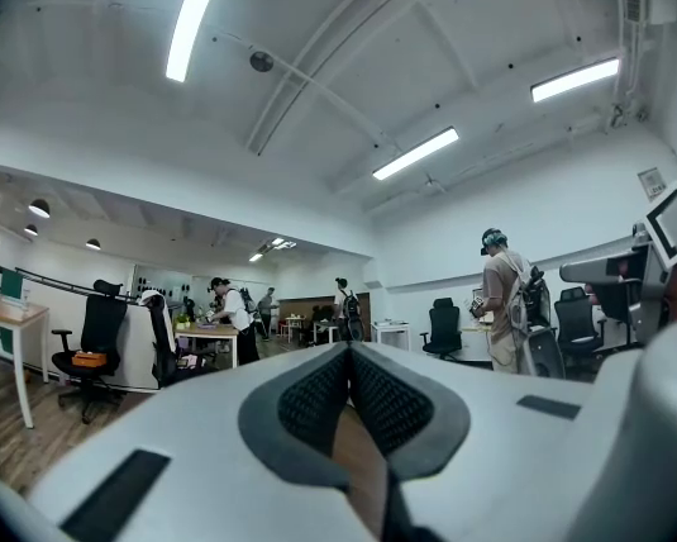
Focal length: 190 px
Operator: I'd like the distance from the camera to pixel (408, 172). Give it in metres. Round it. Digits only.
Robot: 3.0
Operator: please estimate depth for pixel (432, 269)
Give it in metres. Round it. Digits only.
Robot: 3.3
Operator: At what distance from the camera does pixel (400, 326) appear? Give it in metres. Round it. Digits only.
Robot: 3.1
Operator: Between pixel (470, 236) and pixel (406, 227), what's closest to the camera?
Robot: pixel (470, 236)
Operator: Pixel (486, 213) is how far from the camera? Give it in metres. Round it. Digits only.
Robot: 2.5
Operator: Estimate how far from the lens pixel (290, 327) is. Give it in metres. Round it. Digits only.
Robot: 5.7
